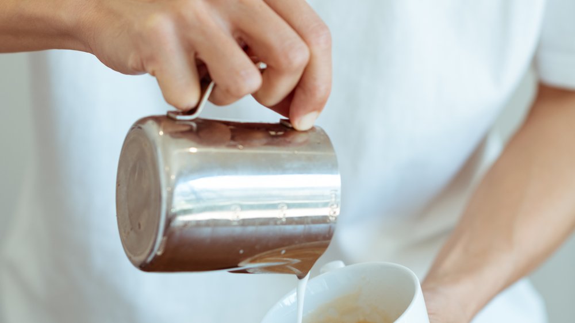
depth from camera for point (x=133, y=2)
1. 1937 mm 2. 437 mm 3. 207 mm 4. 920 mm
2. 437 mm
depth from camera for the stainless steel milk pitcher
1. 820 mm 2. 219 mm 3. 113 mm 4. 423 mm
4. 423 mm
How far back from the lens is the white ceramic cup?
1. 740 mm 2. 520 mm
2. 520 mm
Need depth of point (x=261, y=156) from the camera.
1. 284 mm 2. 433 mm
2. 433 mm
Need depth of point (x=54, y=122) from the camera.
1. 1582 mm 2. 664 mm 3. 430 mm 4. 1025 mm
2. 664 mm
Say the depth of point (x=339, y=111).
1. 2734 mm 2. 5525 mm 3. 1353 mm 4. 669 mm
4. 669 mm
